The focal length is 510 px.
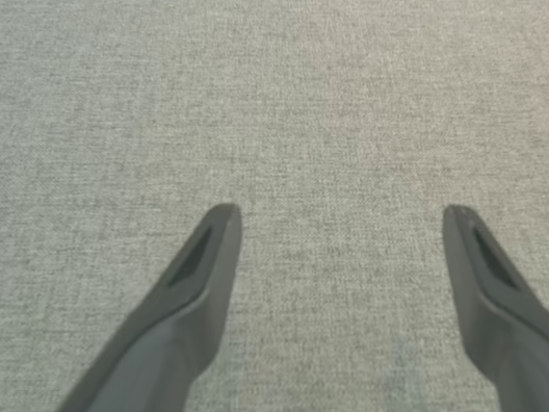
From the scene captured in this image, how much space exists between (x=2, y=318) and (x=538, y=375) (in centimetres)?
13.0

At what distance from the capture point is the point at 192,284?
88 millimetres

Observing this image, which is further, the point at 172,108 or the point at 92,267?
the point at 172,108

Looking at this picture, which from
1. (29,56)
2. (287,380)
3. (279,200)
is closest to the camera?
(287,380)

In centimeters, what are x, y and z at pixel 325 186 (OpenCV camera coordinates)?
(1.7, -0.6, 16.2)

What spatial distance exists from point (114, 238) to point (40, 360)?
0.037 metres

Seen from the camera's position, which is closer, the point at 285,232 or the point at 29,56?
the point at 285,232

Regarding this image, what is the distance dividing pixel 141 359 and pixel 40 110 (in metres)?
0.135

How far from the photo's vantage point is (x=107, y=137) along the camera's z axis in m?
0.175

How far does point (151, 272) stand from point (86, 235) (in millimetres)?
23

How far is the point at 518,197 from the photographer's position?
158 millimetres

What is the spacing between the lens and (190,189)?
16.2cm

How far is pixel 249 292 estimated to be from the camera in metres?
0.143

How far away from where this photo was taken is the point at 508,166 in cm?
16.5

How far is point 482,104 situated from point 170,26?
128 mm

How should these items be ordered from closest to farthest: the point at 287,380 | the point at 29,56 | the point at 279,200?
the point at 287,380
the point at 279,200
the point at 29,56

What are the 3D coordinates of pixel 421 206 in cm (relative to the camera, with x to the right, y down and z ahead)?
(4.7, 0.0, 15.7)

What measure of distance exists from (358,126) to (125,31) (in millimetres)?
104

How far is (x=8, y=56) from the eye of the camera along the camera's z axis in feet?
0.657

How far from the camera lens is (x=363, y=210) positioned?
0.157 m

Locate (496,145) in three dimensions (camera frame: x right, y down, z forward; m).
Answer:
(0.078, -0.021, 0.171)

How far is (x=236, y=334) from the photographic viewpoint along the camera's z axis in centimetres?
13.6

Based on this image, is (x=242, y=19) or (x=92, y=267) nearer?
(x=92, y=267)
